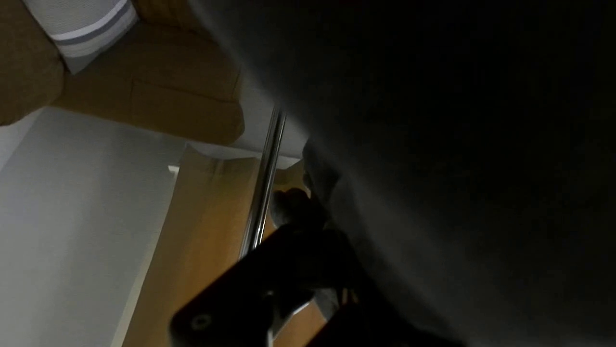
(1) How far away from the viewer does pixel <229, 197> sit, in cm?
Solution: The depth of pixel <229, 197> is 141.0 cm.
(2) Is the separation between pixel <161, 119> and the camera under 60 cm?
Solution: No
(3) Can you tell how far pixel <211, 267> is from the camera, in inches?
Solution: Measured from the camera, pixel <211, 267> is 49.9 in away.
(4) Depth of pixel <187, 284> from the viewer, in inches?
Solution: The camera sees pixel <187, 284> at a depth of 48.6 in.
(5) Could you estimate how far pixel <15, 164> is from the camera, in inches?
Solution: In this image, the depth of pixel <15, 164> is roughly 63.4 in.
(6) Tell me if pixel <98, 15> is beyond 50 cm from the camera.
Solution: Yes
